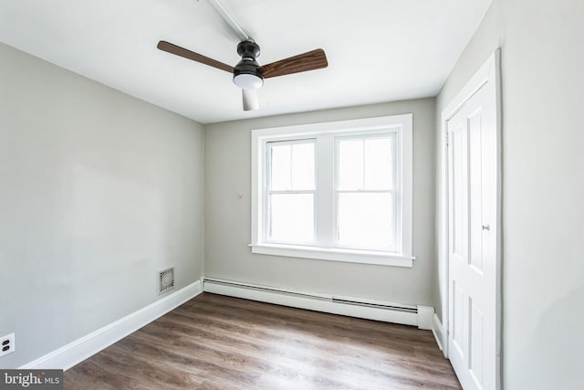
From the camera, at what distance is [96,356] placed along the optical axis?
6.76ft

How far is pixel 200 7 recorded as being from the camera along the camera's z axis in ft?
4.34

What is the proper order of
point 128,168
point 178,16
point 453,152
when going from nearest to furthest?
point 178,16, point 453,152, point 128,168

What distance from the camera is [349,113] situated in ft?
9.12

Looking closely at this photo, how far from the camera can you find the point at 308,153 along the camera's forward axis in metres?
3.09

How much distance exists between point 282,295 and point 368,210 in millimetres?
1487

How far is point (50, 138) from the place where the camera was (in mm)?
1855

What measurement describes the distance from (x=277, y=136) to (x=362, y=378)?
103 inches

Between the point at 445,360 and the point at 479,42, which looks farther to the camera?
the point at 445,360

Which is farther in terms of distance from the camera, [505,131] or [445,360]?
[445,360]

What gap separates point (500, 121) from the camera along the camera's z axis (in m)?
1.21

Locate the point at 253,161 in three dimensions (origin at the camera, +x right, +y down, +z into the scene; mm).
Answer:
(-513, -446, 3197)

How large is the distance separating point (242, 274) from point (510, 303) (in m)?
2.77

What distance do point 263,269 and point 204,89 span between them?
2.20 metres

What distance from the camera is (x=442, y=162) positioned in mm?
2203

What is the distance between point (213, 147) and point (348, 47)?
7.61 ft

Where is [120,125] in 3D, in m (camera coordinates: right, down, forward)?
(-1.68, -0.68, 2.37)

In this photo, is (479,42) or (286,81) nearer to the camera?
(479,42)

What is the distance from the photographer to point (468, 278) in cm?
161

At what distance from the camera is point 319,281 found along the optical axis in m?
2.89

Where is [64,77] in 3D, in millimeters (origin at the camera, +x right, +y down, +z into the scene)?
(-1827, -944, 1940)

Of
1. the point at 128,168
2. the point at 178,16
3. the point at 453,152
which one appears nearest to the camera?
the point at 178,16

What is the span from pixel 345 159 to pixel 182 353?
2.55 m
